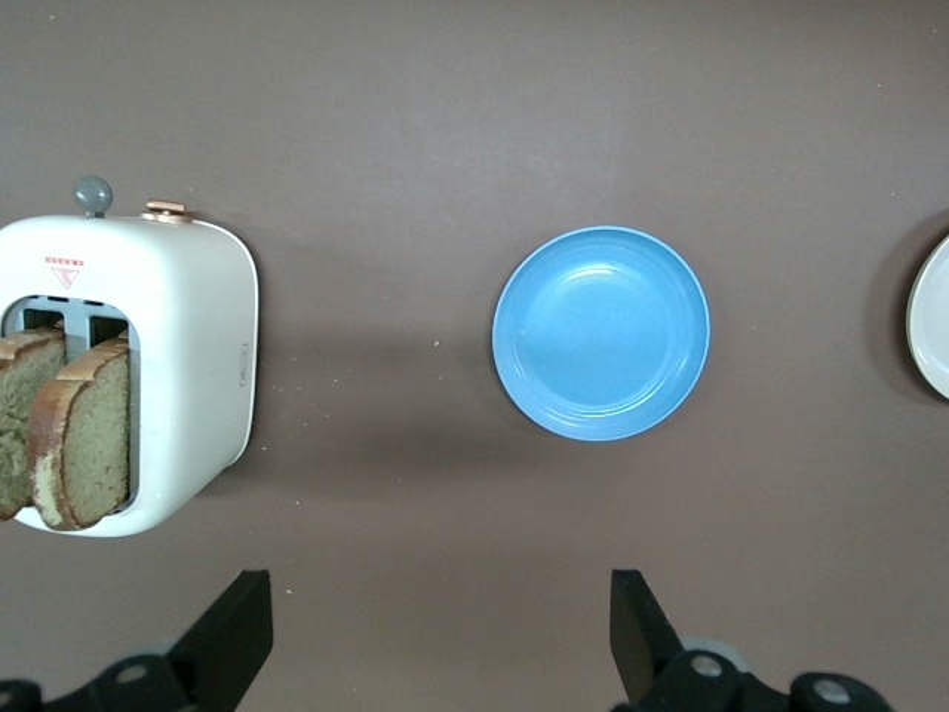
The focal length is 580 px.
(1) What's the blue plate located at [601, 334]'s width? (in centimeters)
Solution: 19.9 cm
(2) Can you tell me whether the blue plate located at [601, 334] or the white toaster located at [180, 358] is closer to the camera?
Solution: the white toaster
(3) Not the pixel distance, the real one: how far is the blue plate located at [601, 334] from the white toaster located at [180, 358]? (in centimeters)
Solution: 35.3 cm
